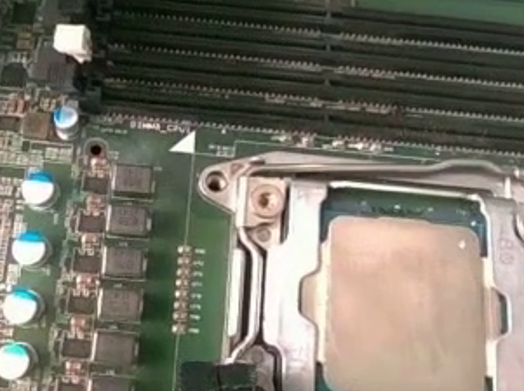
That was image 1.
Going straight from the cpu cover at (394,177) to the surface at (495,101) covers 36 millimetres.
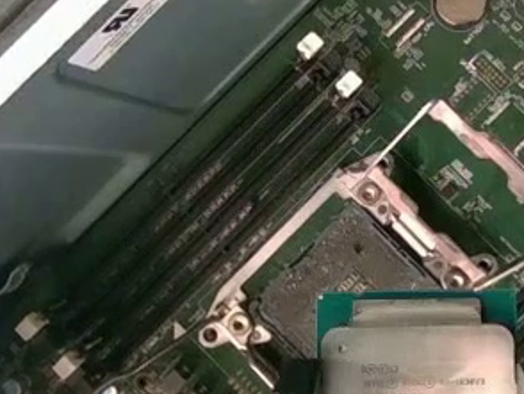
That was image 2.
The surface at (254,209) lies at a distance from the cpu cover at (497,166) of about 96 millimetres.
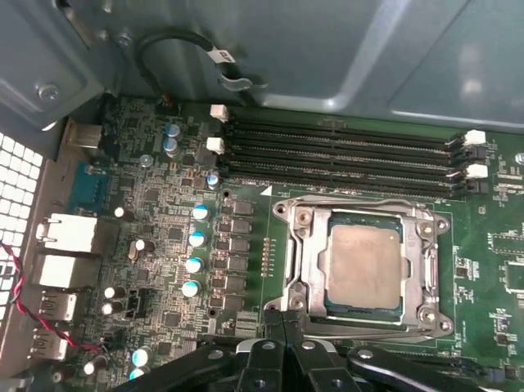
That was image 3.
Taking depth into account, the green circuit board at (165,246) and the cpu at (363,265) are 109 millimetres apart.
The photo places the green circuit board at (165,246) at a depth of 181 millimetres.
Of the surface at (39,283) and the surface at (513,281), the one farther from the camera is the surface at (513,281).
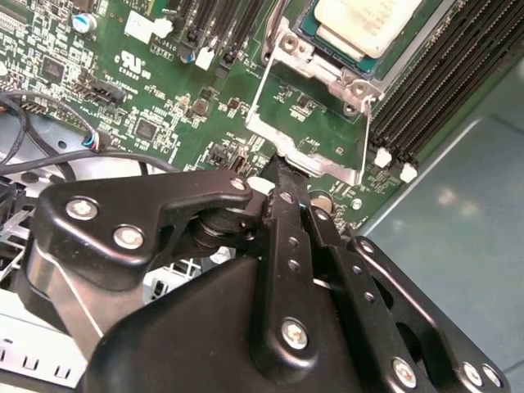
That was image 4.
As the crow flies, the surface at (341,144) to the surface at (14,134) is 210 millimetres.
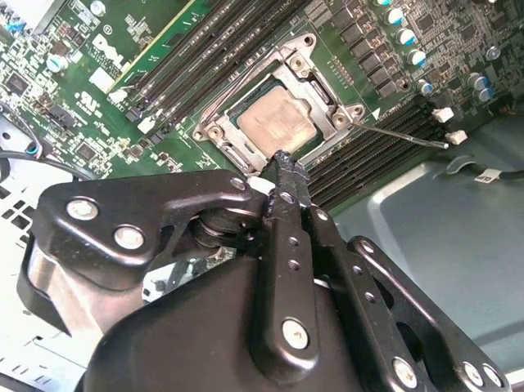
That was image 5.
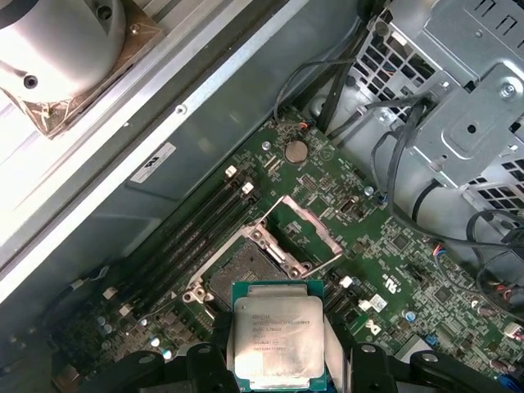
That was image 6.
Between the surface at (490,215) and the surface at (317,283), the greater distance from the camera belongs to the surface at (490,215).
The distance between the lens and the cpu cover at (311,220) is 291 millimetres.
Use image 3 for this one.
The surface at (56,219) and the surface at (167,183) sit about 60 millimetres from each other.
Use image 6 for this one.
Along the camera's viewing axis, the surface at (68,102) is 318 millimetres out.
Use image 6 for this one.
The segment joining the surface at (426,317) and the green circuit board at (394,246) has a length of 68 millimetres.
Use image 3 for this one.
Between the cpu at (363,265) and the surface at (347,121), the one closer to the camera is the cpu at (363,265).
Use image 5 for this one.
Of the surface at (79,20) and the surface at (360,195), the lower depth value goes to the surface at (79,20).
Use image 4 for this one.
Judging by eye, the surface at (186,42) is 164 millimetres from the camera.
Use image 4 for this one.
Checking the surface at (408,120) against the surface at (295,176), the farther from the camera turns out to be the surface at (408,120).
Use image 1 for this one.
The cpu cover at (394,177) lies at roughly 188 millimetres from the camera.
